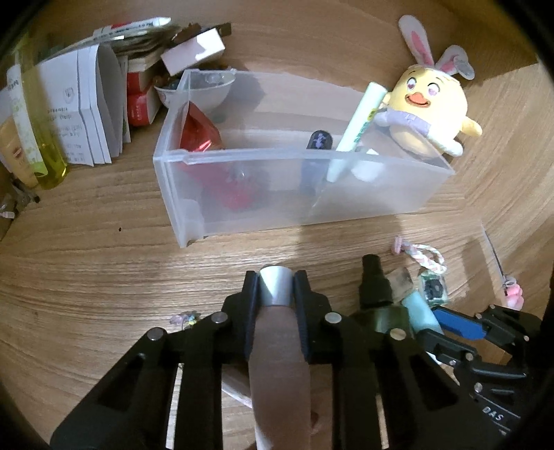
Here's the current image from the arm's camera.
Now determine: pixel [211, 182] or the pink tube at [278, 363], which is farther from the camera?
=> pixel [211, 182]
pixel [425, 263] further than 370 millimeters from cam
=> no
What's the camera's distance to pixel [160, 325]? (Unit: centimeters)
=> 10.5 centimeters
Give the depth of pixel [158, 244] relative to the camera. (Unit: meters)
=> 0.137 meters
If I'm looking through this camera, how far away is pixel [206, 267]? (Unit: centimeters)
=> 13.6 centimeters
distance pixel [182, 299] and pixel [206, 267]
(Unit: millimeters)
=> 28 millimeters
